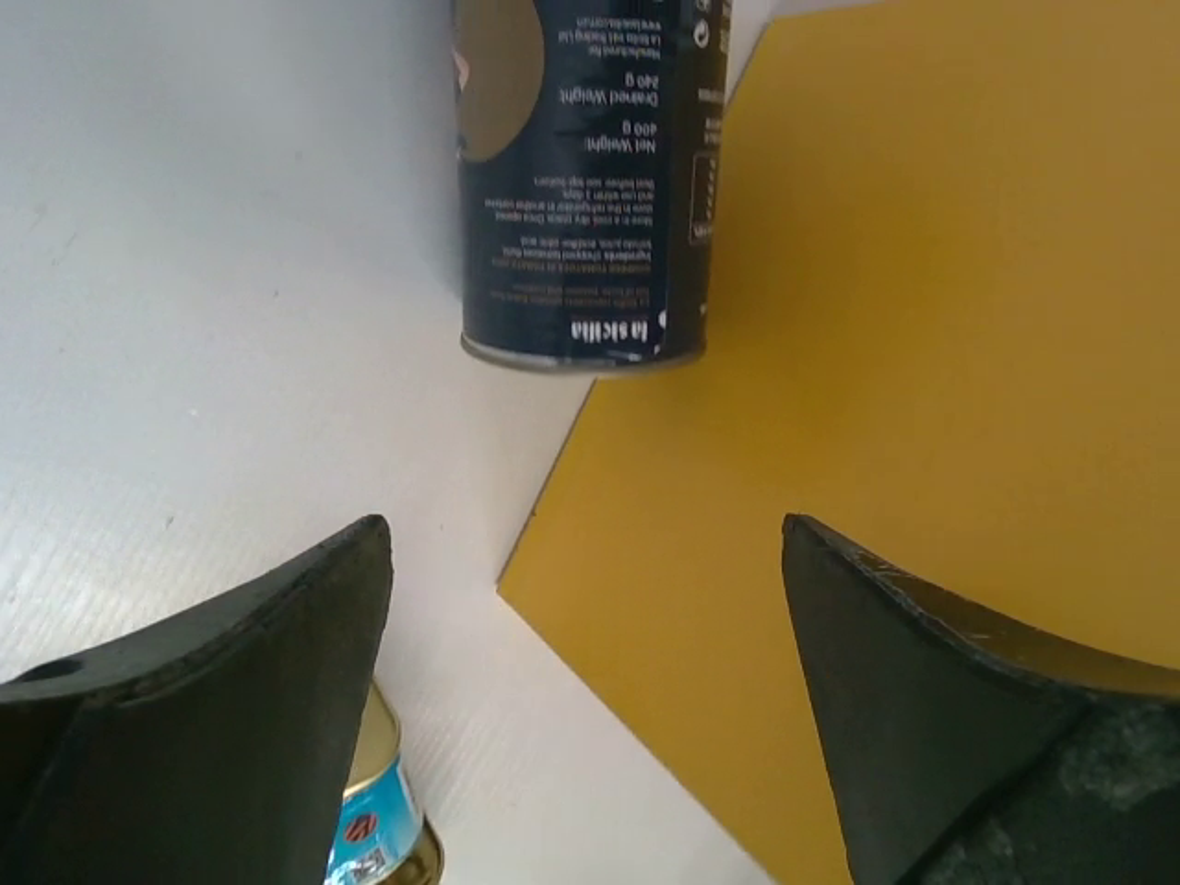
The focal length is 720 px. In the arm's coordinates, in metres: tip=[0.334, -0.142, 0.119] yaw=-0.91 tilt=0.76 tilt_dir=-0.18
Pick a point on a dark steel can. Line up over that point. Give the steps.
Dark steel can: pixel (592, 100)
Going straight down, the gripper lands at: (391, 394)
Gap right in the image ≈ 0.033 m
Gap up in the image ≈ 0.085 m
Image right, in the arm's axes = (cos(yaw), sin(yaw)) = (cos(-0.91), sin(-0.91)) = (0.614, -0.790)
Image up, in the arm's axes = (-sin(yaw), cos(yaw)) = (0.790, 0.614)
Move = gap right * image right + gap up * image up = 0.033 * (0.614, -0.790) + 0.085 * (0.790, 0.614) = (0.087, 0.026) m
Goal = tip + move = (0.334, -0.142) + (0.087, 0.026) = (0.421, -0.116) m
Length of the move = sqrt(0.087^2 + 0.026^2) = 0.091 m
Already lined up (within 0.02 m)? 0.091 >= 0.02, so no
